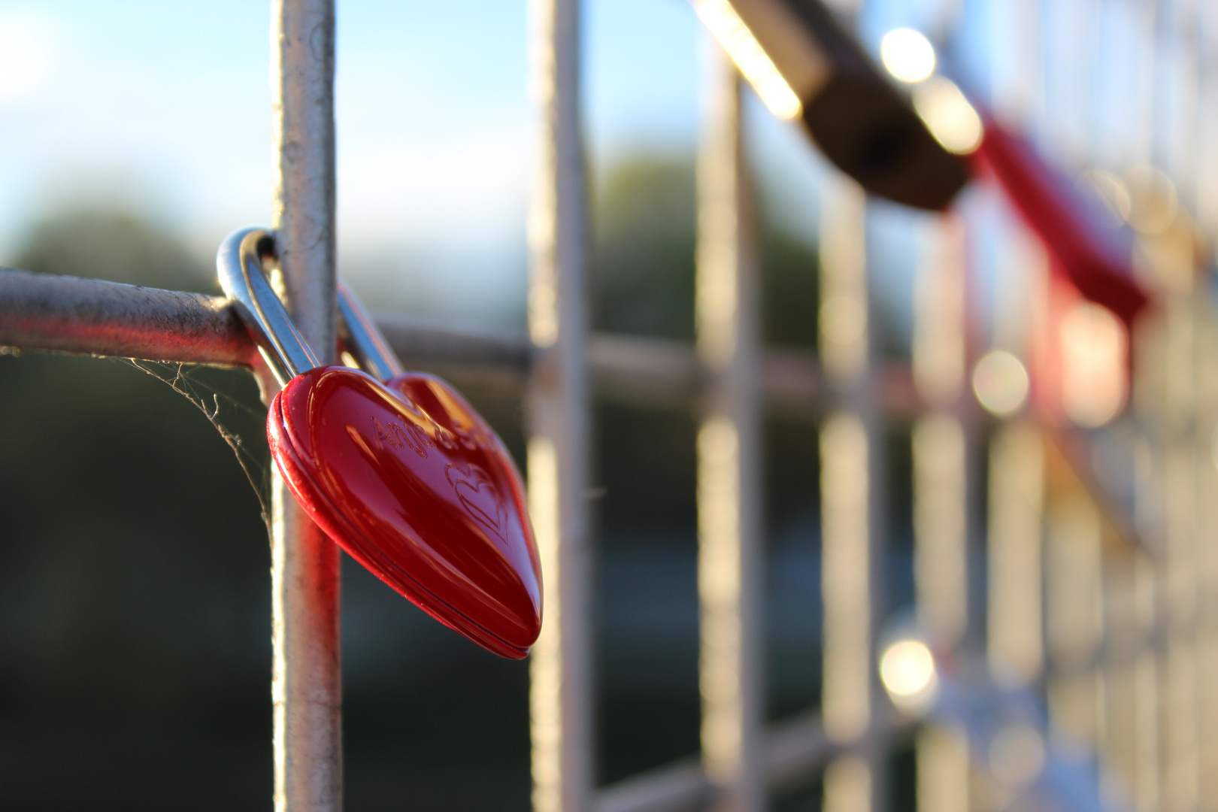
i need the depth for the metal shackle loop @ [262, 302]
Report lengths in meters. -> Close to 0.165 m.
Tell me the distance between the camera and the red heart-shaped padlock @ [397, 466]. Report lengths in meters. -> The depth is 0.155 m.
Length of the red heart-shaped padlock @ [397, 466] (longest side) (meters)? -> My estimate is 0.061 m.
